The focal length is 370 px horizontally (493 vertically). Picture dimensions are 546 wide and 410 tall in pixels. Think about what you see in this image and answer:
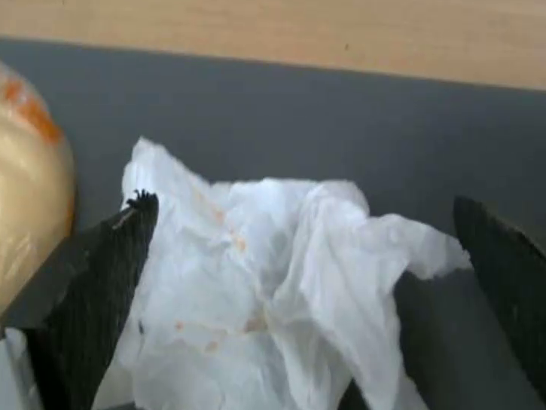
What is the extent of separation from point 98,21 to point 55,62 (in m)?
0.05

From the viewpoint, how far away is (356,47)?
25.0cm

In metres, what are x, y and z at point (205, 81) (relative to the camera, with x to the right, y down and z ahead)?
(-0.040, -0.055, 0.218)

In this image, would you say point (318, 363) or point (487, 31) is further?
point (487, 31)

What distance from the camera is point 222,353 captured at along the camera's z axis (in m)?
0.12

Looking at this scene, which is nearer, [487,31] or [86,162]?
[86,162]

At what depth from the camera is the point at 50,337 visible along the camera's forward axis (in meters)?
0.07

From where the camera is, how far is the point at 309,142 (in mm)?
195

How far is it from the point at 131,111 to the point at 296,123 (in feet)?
0.29

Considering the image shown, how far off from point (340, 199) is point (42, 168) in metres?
0.10

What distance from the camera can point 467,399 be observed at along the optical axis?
0.418ft

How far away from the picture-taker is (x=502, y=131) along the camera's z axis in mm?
205

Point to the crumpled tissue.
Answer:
(274,297)

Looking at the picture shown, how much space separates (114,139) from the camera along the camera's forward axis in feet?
0.62

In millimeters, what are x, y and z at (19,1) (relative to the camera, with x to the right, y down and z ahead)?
(-180, -108, 262)

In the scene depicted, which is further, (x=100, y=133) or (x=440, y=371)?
(x=100, y=133)

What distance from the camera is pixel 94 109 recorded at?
19.9 cm

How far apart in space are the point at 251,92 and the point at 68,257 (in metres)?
0.14
